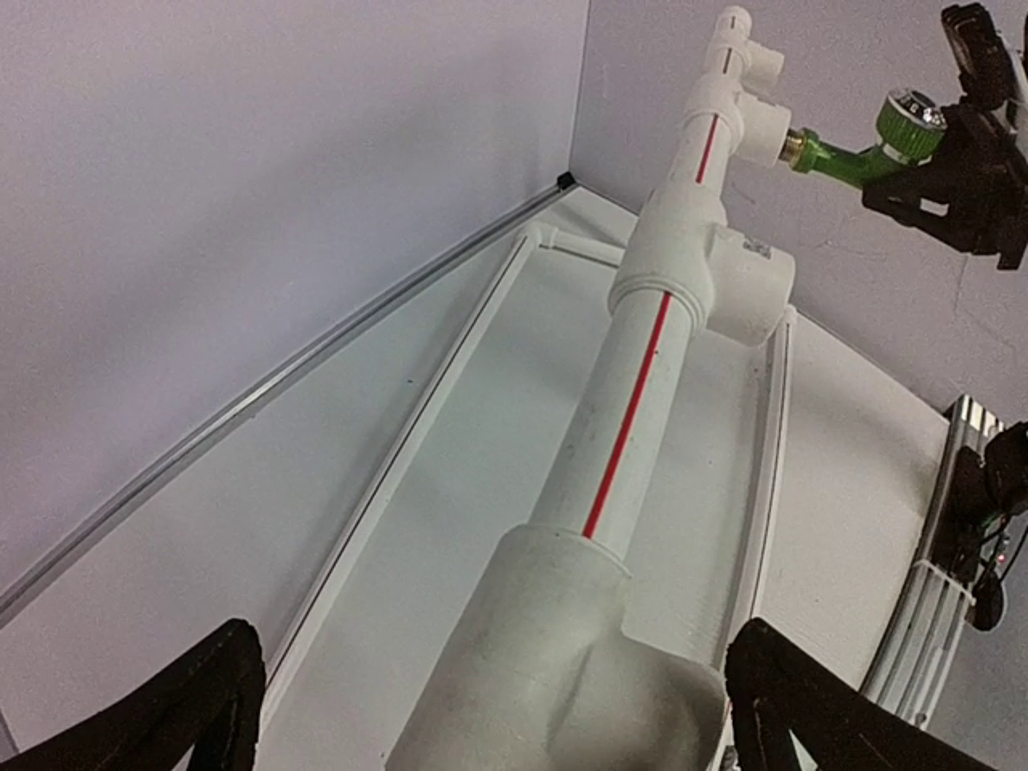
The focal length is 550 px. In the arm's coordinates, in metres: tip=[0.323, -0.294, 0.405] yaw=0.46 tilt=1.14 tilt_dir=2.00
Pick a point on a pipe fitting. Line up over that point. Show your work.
Pipe fitting: pixel (561, 675)
Going straight down, the gripper lands at: (501, 656)
Gap right in the picture ≈ 0.012 m
Gap up in the picture ≈ -0.005 m
Picture right, in the arm's axes = (cos(yaw), sin(yaw)) = (cos(0.46), sin(0.46)) = (0.896, 0.444)
Picture up, in the arm's axes = (-sin(yaw), cos(yaw)) = (-0.444, 0.896)
Move = gap right · picture right + gap up · picture up = 0.012 · (0.896, 0.444) + (-0.005) · (-0.444, 0.896) = (0.013, 0.001) m
Target = tip + move = (0.323, -0.294) + (0.013, 0.001) = (0.336, -0.293) m
Length of the move = √(0.013² + 0.001²) = 0.013 m
Already lined up (within 0.02 m)? 0.013 < 0.02, so yes
